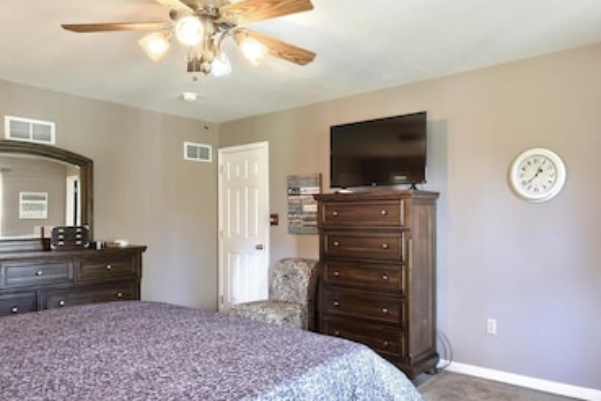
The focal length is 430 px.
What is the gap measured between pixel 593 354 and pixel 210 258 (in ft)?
13.6

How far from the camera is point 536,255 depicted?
115 inches

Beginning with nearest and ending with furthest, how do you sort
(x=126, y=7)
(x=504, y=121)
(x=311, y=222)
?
1. (x=126, y=7)
2. (x=504, y=121)
3. (x=311, y=222)

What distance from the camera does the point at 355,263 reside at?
3448 millimetres

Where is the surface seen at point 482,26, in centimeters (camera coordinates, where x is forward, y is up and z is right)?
(260, 109, 115)

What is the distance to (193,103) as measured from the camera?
4699 mm

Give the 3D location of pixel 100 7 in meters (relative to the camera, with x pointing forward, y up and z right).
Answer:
(2.68, 1.05, -1.06)

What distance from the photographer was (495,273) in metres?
3.13

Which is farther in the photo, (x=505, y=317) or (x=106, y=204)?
(x=106, y=204)

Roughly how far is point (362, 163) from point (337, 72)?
78 centimetres

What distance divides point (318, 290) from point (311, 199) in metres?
0.95

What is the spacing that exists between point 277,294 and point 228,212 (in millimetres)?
1490

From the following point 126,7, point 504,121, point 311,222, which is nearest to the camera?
point 126,7

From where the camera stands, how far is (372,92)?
13.1 ft

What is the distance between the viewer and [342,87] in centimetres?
396

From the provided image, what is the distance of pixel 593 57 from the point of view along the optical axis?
272 cm

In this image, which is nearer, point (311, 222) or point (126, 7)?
point (126, 7)

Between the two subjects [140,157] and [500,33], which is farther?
[140,157]

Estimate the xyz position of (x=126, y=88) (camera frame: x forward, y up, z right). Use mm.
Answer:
(4272, 980, -1496)

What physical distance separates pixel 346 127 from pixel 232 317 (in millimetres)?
2152

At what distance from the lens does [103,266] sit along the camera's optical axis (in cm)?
413

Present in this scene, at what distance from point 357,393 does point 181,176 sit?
4.08 meters

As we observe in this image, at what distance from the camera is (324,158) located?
4.40m
